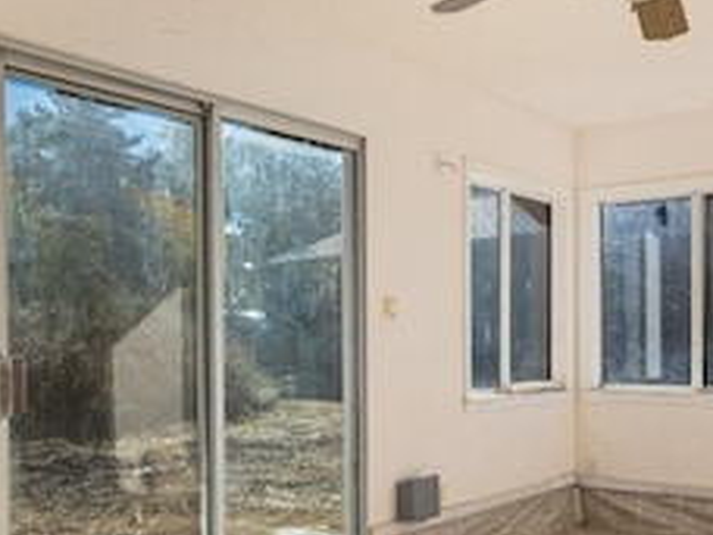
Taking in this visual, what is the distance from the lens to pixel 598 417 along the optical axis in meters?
6.02

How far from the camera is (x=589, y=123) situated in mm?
6127

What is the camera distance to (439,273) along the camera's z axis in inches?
192

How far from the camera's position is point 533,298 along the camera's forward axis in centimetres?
593

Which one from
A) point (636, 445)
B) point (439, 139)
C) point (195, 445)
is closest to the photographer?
point (195, 445)

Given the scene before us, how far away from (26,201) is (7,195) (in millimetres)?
76

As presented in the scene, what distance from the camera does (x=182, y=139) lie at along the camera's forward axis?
139 inches

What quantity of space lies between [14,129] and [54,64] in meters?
0.28

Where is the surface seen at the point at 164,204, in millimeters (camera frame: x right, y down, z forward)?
(-732, -229, 3410)

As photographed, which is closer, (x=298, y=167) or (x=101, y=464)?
(x=101, y=464)

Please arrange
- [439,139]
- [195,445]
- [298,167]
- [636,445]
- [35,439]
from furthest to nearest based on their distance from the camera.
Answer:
[636,445] > [439,139] > [298,167] > [195,445] > [35,439]

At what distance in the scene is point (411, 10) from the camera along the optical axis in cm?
398

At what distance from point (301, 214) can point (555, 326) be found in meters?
2.57

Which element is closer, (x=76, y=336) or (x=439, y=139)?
(x=76, y=336)

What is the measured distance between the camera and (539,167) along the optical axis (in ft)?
19.2

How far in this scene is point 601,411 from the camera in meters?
6.01

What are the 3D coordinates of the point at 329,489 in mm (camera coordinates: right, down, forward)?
(-133, 1034, 4167)

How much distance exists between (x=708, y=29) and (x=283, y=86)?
77.4 inches

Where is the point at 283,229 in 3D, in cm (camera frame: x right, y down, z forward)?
(-33, -16, 400)

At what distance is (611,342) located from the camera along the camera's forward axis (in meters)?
6.10

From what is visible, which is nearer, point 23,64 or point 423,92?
point 23,64

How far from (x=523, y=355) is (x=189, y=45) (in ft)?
10.3

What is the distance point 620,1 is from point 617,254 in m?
2.48
